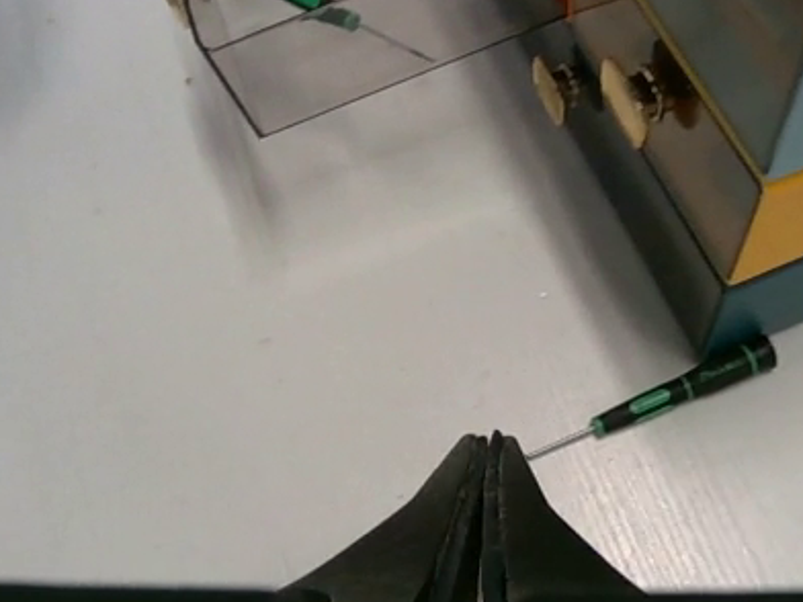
**For a robot that picked up the slim metal shaft seen at column 574, row 437, which way would it carry it to reach the black-and-green screwdriver seen at column 752, row 359, left or right in the frame?**
right

**Does the gold knob seen at column 556, row 82 fall outside a 50 cm radius around the gripper's fingertips? Answer yes or no.**
no

**Tell me whether the black-and-green screwdriver seen at column 752, row 359 needs to go down or up in the image to reach the gold knob seen at column 556, row 82.**
up

**Would a 10 cm advance of the gripper leave its fingertips short of the spot where they're even with the black-and-green screwdriver seen at column 752, row 359? Answer yes or no.**
yes

**Judging by the image, which way, down or up, should the slim metal shaft seen at column 574, row 437 go to reach the gold knob seen at column 556, row 82?**
up

